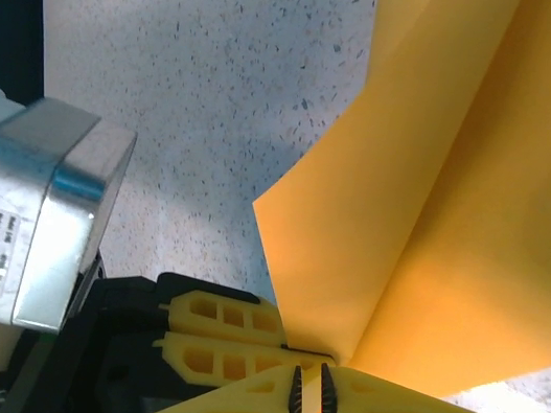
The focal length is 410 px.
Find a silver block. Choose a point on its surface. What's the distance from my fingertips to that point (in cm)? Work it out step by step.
Where the fingertips would meet: pixel (311, 386), depth ≈ 9.3 cm
Silver block: pixel (54, 220), depth ≈ 8.3 cm
Ahead = object depth - fingertip depth = 8.3 - 9.3 = -1.0 cm
Right of the fingertips ≈ -5.3 cm
Down from the fingertips ≈ -3.7 cm
Straight-line distance = √(ahead² + right² + down²) = √((-1.0)² + (-5.3)² + (-3.7)²) = 6.5 cm
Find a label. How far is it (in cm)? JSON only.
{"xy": [1, 253], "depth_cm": 8.4}
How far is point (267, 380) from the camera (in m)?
0.08
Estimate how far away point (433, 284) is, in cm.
13.5
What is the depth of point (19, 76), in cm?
54.1
